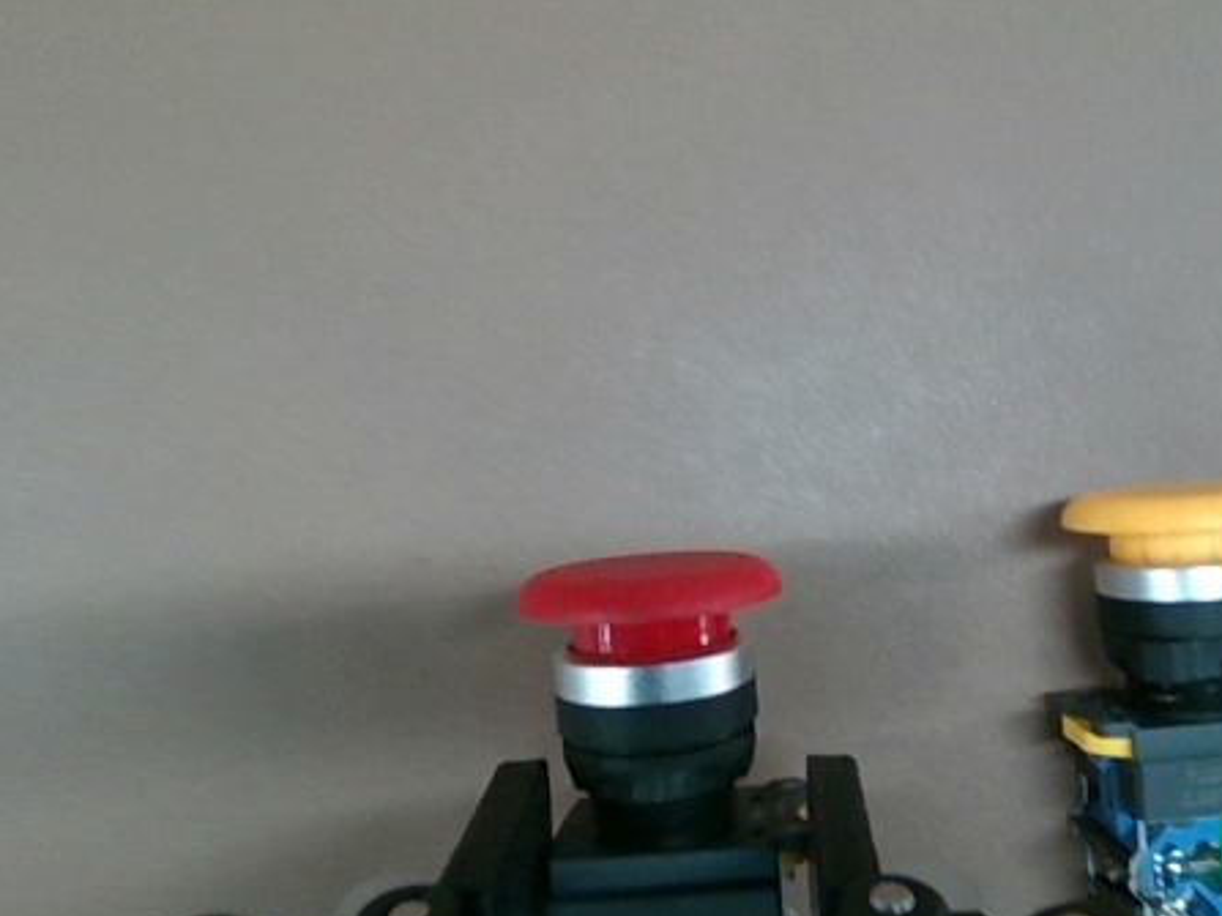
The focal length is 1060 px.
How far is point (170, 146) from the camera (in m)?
0.197
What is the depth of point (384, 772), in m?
0.189
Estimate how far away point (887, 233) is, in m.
0.203
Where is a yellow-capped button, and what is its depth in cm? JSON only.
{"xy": [1179, 515], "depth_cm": 17.3}
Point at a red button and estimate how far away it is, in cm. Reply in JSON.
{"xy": [649, 591], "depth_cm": 14.5}
